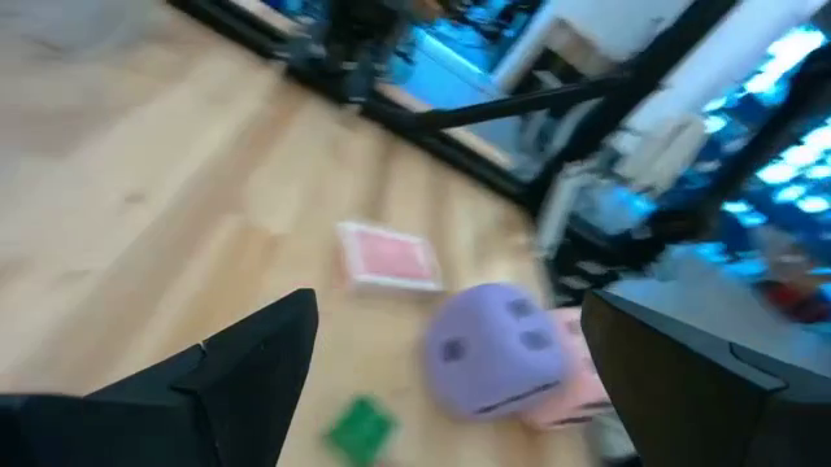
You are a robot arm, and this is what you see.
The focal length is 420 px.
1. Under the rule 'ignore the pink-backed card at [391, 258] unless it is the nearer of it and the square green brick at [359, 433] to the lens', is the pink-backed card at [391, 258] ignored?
Yes
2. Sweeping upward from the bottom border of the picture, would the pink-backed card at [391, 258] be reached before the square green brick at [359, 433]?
No
